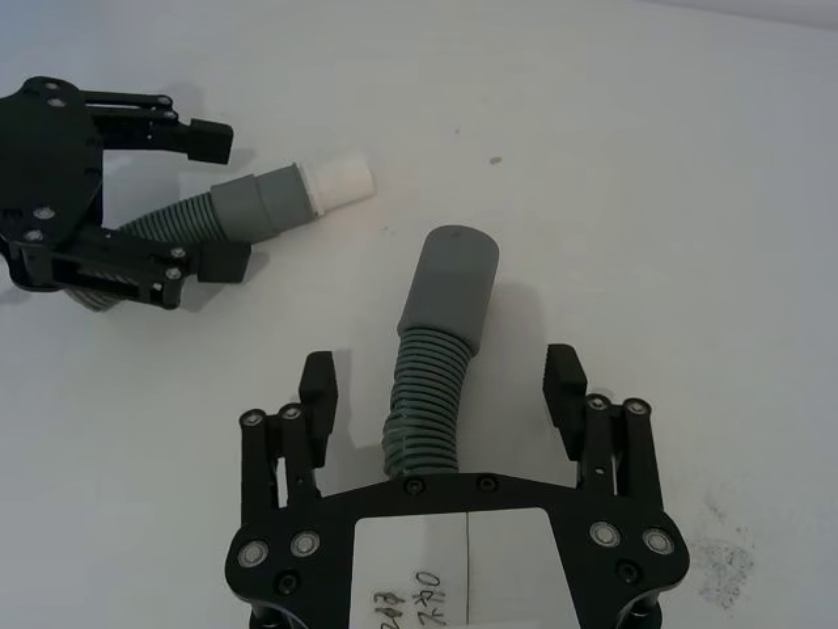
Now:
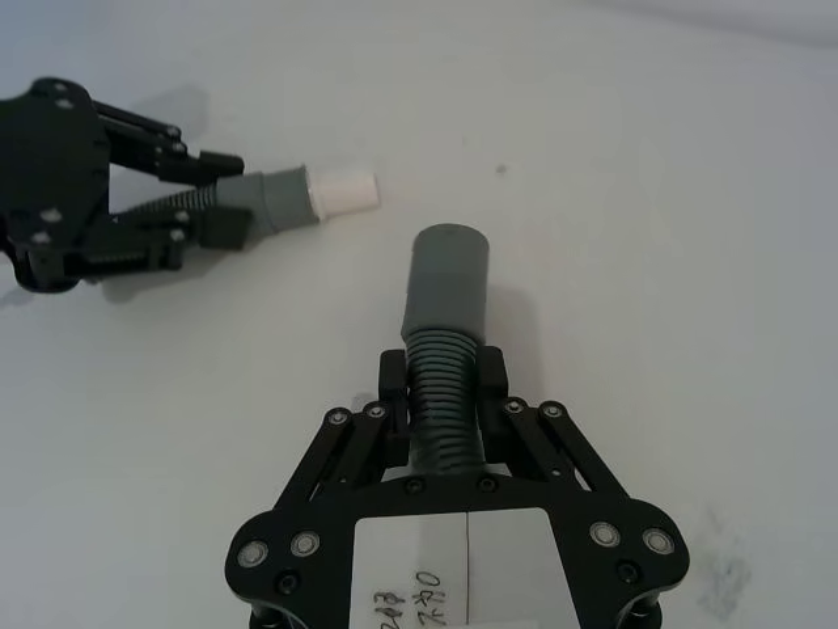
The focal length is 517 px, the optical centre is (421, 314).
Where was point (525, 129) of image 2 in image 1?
[523, 120]
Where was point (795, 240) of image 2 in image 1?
[795, 228]
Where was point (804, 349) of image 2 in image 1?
[805, 337]
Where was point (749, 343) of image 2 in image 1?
[750, 333]
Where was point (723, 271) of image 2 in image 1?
[723, 261]
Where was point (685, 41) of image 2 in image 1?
[683, 30]
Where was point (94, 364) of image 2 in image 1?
[92, 361]
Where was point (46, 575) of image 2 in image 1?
[45, 572]
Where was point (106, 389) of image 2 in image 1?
[104, 386]
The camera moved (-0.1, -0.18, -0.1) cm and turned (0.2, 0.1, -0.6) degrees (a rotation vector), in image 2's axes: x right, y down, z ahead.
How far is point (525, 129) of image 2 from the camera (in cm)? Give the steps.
Match in image 1: (523, 120)
Lens distortion: small
Without the rotation = (523, 120) rotated by (-0.2, -0.1, 0.6) degrees = (524, 123)
Parallax in y = 123 - 129 = -6 px, too small to triangulate
Depth ≈ 22.4 cm
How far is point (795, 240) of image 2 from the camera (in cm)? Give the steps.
Match in image 1: (795, 228)
Lens distortion: small
Without the rotation = (795, 228) rotated by (-0.2, -0.1, 0.6) degrees = (794, 234)
Parallax in y = 234 - 240 = -6 px, too small to triangulate
Depth ≈ 18.0 cm
